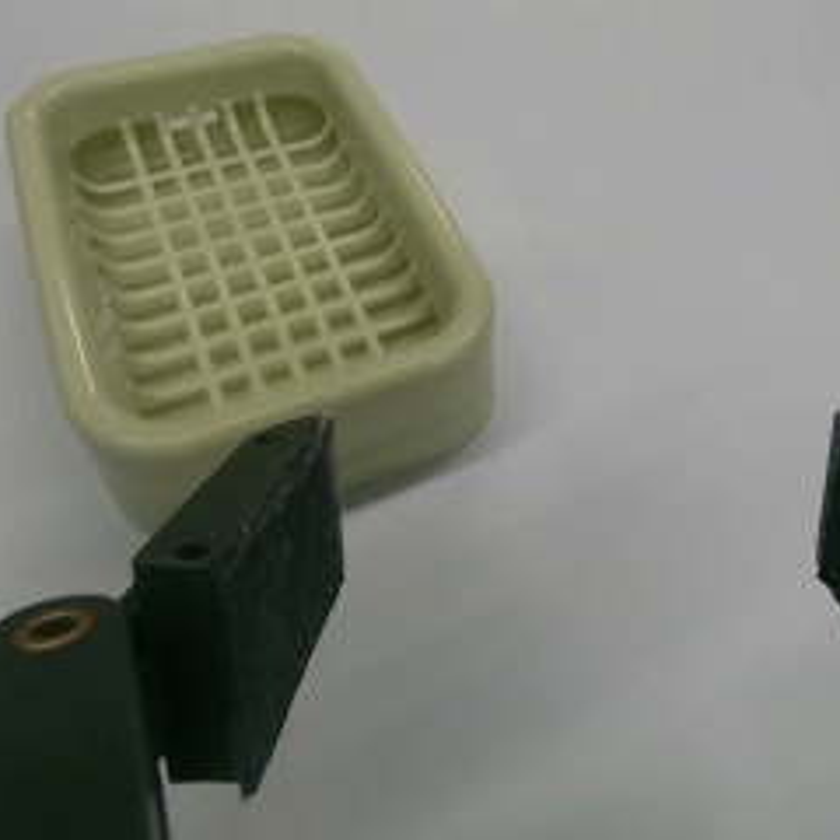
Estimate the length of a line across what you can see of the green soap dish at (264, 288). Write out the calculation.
Real size ≈ 8.2 cm
Edges: (43, 312), (456, 233)
Size in pixels = √((456 − 43)² + (312 − 233)²) = 420 px
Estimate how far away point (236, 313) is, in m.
0.17
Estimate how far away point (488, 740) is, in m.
0.14
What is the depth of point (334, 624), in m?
0.15
